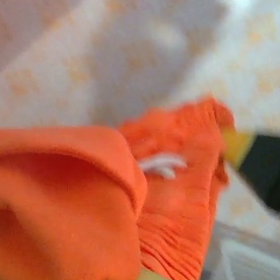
Prompt: camera-to-surface at (194, 98) minus camera-to-surface at (107, 185), in centimetres?
Response: ~59.4 cm

Prompt: Need depth of the surface at (238, 46) from the camera. In centimetres, please.
Response: ~63.2 cm

Prompt: Work out how far the surface at (86, 240) is from the camera's viewpoint. In centimetres, please.
Response: ~7.4 cm

Prompt: Of the surface at (276, 218) and the surface at (39, 233), is the latter farther from the camera?
Response: no

Prompt: Depth estimate for the surface at (126, 79), please. In centimetres, please.
Response: ~64.0 cm

